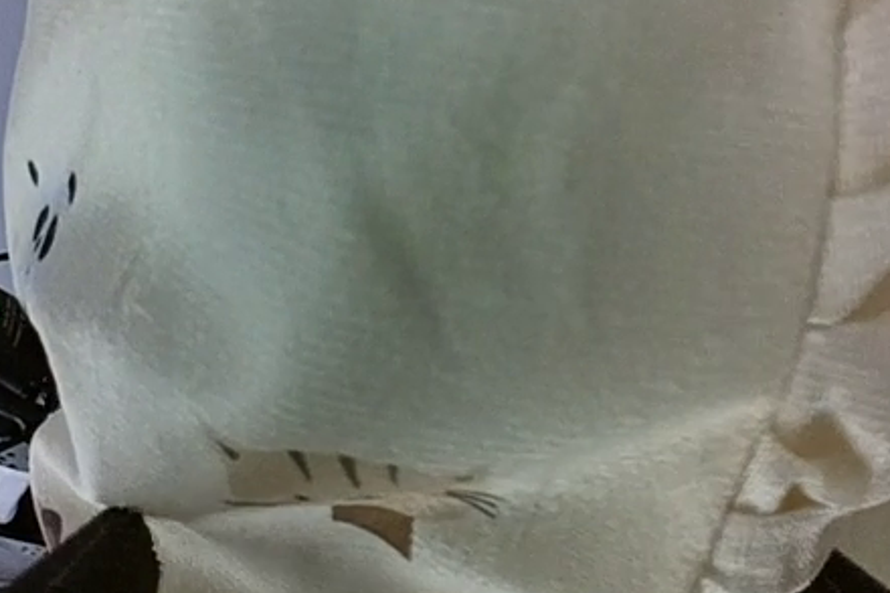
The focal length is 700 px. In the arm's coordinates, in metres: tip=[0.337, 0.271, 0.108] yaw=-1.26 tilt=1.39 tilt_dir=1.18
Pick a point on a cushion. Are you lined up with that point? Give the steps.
Cushion: at (460, 179)
Spot straight below the gripper: (440, 554)
Gap right in the picture: about 0.030 m
Gap up in the picture: about 0.049 m
Picture right, in the arm's axes = (cos(yaw), sin(yaw)) = (cos(-1.26), sin(-1.26)) = (0.306, -0.952)
Picture up, in the arm's axes = (-sin(yaw), cos(yaw)) = (0.952, 0.306)
Move = gap right * picture right + gap up * picture up = 0.030 * (0.306, -0.952) + 0.049 * (0.952, 0.306) = (0.056, -0.014) m
Goal = tip + move = (0.337, 0.271) + (0.056, -0.014) = (0.393, 0.257) m
Length of the move = sqrt(0.056^2 + (-0.014)^2) = 0.058 m
Lined up (within 0.02 m)? 0.058 >= 0.02, so no
